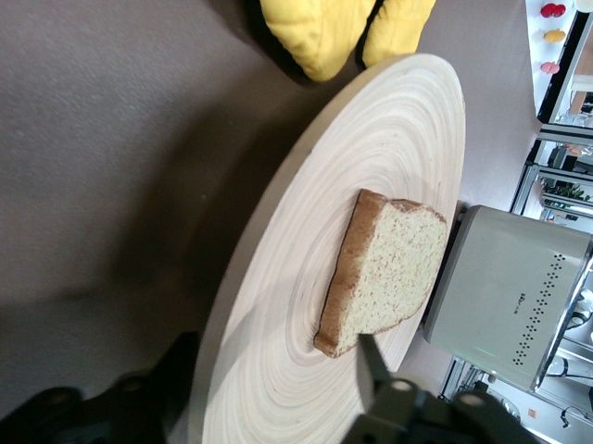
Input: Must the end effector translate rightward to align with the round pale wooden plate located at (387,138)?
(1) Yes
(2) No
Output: 1
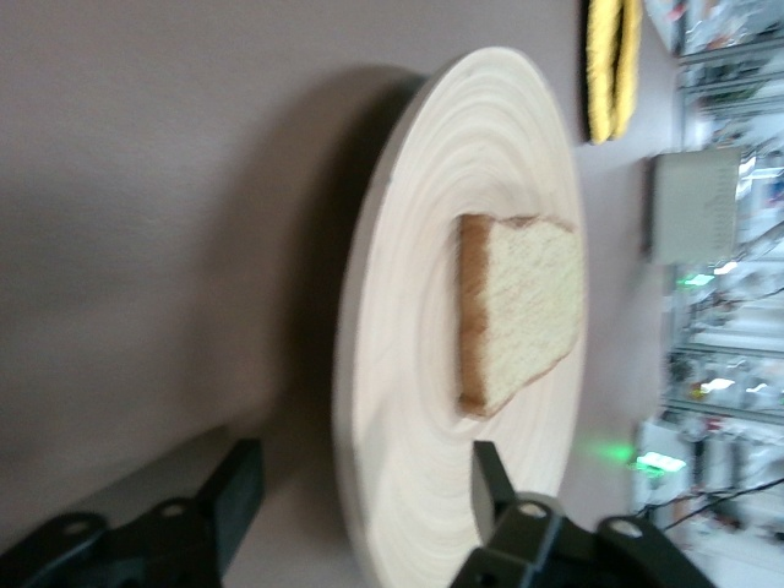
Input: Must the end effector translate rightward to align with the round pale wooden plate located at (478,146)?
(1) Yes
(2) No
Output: 1
